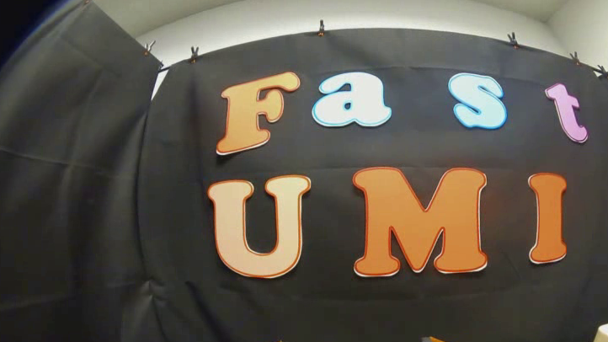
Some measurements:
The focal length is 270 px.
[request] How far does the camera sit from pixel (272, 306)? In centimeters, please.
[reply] Estimated at 68.1 cm.
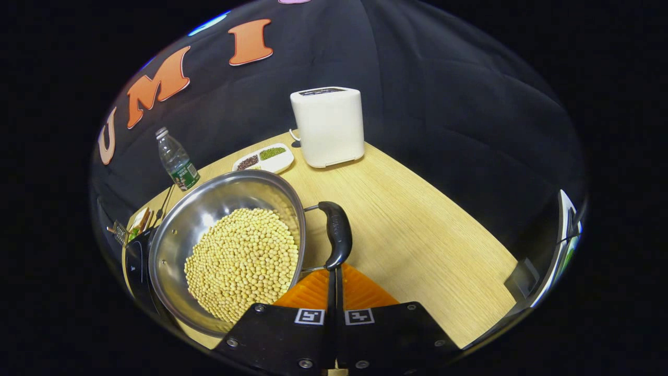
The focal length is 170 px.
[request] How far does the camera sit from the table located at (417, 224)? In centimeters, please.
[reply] Estimated at 20.4 cm.
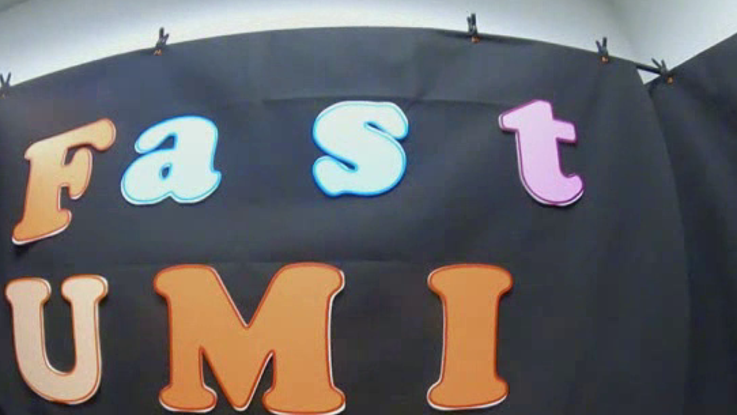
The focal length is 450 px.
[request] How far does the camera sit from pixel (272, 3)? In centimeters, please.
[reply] Estimated at 122.7 cm.
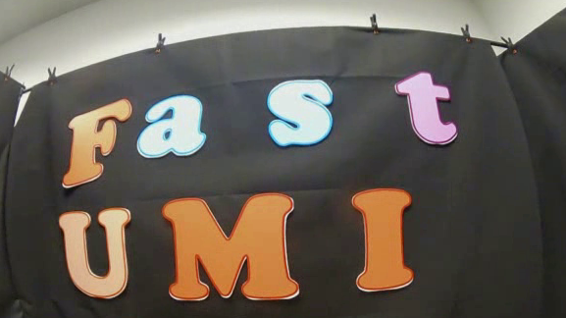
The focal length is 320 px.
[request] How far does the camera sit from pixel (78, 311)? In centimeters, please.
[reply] Estimated at 73.1 cm.
